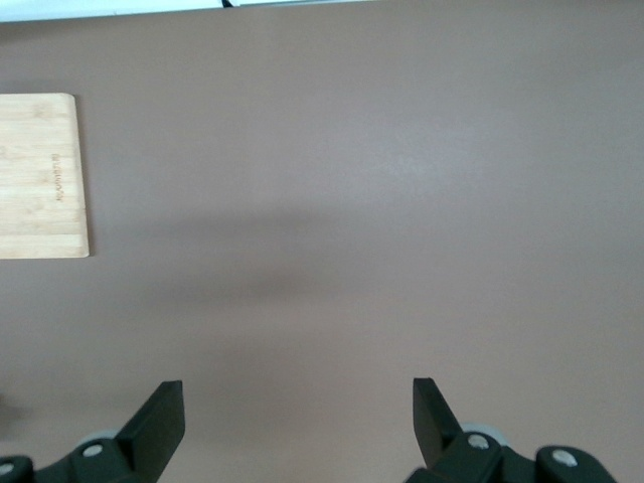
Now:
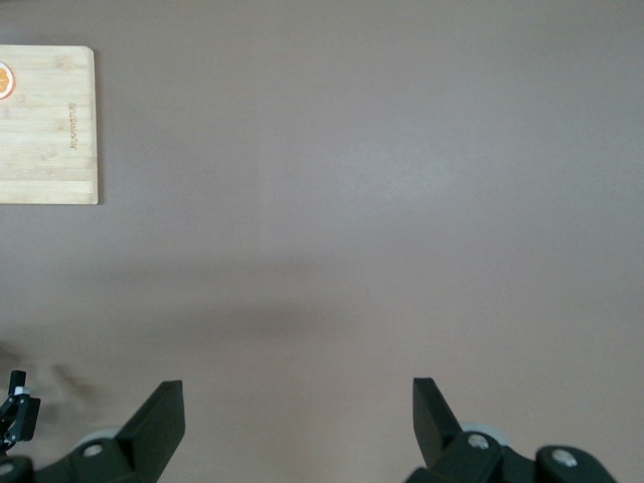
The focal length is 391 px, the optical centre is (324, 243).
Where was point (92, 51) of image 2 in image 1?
[73, 98]
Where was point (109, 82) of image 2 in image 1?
[92, 129]
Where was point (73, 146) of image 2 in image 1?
[60, 198]
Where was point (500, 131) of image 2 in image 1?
[508, 170]
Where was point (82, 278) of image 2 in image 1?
[78, 330]
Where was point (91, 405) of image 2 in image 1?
hidden
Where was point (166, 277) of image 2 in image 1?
[164, 328]
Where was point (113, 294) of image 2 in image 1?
[110, 346]
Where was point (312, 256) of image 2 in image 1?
[313, 304]
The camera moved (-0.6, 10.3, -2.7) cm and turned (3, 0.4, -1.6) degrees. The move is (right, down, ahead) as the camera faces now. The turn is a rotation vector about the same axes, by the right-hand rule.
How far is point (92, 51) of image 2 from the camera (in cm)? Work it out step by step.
Match in image 1: (73, 98)
Lens distortion: small
Corrected for the turn = (73, 98) rotated by (-3, -0.4, 1.6) degrees = (78, 113)
Shift in y = 113 - 51 = 62 px
Pixels from centre = 113 - 243 = -130 px
Depth = (focal length * move down - pixels from centre * move ahead) / shift = (391 * 10.3 - (-130) * (-2.7)) / 62 = (4027.3 - 351) / 62 = 3676.3 / 62 = 59.3 cm
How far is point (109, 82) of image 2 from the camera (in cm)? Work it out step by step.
Match in image 1: (92, 129)
Lens distortion: small
Corrected for the turn = (92, 129) rotated by (-3, -0.4, 1.6) degrees = (95, 144)
Shift in y = 144 - 82 = 62 px
Pixels from centre = 144 - 243 = -99 px
Depth = (focal length * move down - pixels from centre * move ahead) / shift = (391 * 10.3 - (-99) * (-2.7)) / 62 = (4027.3 - 267.3) / 62 = 3760 / 62 = 60.6 cm
